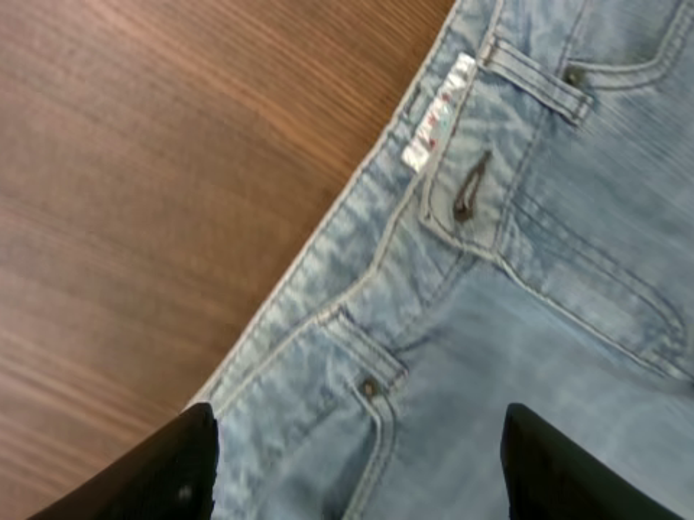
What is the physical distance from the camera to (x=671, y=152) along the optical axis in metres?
0.219

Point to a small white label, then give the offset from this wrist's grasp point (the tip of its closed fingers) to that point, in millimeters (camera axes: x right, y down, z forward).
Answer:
[438, 117], offset (37, -95, 103)

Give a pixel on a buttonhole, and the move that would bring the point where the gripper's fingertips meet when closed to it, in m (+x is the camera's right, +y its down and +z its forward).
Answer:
[469, 188], offset (0.051, -0.065, 0.110)

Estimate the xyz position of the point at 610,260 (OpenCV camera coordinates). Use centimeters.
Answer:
(12.9, 0.0, 22.4)

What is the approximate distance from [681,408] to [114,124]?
315 millimetres

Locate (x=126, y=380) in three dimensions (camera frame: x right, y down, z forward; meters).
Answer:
(-0.094, 0.052, 0.203)

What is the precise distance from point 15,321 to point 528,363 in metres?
0.229

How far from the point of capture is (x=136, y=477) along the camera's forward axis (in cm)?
6.5

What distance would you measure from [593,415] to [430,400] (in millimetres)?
96

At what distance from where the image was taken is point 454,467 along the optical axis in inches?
9.32

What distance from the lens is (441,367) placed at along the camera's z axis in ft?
0.732

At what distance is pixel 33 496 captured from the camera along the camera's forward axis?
208 mm

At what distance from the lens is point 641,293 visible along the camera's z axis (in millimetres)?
230

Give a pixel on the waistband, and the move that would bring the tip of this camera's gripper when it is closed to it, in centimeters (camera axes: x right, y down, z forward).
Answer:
(378, 230), offset (1.1, -4.7, 10.9)

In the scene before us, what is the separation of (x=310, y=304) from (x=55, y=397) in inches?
4.46

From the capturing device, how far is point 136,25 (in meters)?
0.174

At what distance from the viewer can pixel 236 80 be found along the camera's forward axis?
0.602ft
